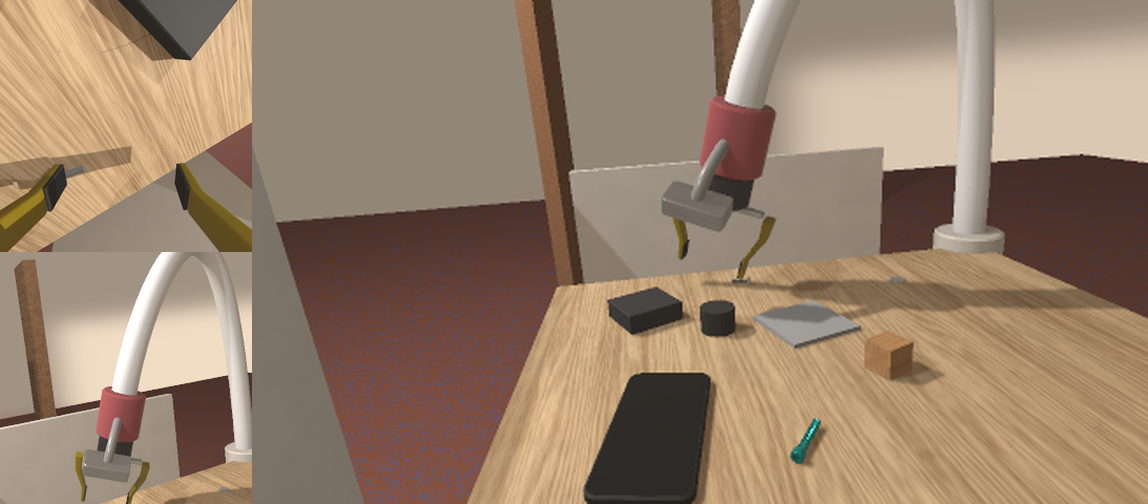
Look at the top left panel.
The bolt near x=74, y=171 has a depth from the camera of 12 cm.
The spot at x=132, y=31 lies at roughly 10 cm from the camera.
The photo places the spot at x=72, y=202 at a depth of 14 cm.
In camera coordinates, the spot at x=93, y=233 has a depth of 52 cm.
From the lens, the spot at x=162, y=99 is about 12 cm away.
The spot at x=174, y=159 has a depth from the camera of 15 cm.
Measured from the camera, the closer of the spot at x=63, y=247 and the spot at x=251, y=114 is the spot at x=251, y=114.
